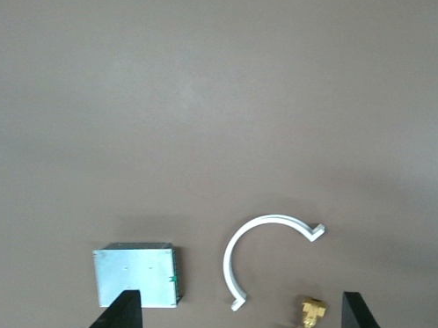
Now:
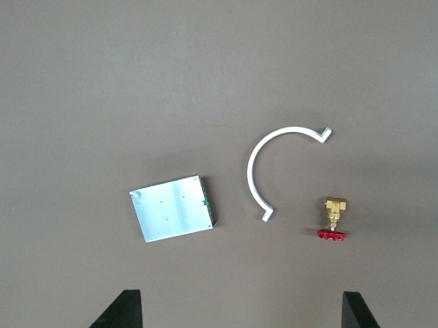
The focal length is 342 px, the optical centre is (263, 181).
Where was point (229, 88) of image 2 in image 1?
[223, 160]
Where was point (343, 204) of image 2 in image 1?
[322, 310]
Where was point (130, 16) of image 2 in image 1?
[134, 64]
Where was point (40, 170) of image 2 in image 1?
[4, 202]
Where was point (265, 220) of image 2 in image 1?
[234, 309]
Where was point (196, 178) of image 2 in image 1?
[168, 251]
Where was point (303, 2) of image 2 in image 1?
[320, 88]
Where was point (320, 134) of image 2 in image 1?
[311, 230]
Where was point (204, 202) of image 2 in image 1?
[172, 278]
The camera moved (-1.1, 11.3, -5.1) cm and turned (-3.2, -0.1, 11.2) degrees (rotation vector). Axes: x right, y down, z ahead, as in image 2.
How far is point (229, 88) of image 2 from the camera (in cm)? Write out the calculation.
Match in image 1: (223, 160)
Lens distortion: small
Without the rotation = (223, 160) rotated by (3.2, 0.1, -11.2) degrees = (218, 149)
Parallax in y = 149 - 88 = 61 px
Pixels from centre = 149 - 181 = -32 px
Depth = (focal length * move down - pixels from centre * move ahead) / parallax = (342 * 11.3 - (-32) * (-5.1)) / 61 = (3864.6 - 163.2) / 61 = 3701.4 / 61 = 60.7 cm
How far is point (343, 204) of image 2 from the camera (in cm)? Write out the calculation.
Match in image 1: (322, 310)
Lens distortion: small
Without the rotation = (322, 310) rotated by (3.2, 0.1, -11.2) degrees = (343, 275)
Parallax in y = 275 - 204 = 71 px
Pixels from centre = 275 - 181 = 94 px
Depth = (focal length * move down - pixels from centre * move ahead) / parallax = (342 * 11.3 - 94 * (-5.1)) / 71 = (3864.6 - (-479.4)) / 71 = 4344 / 71 = 61.2 cm
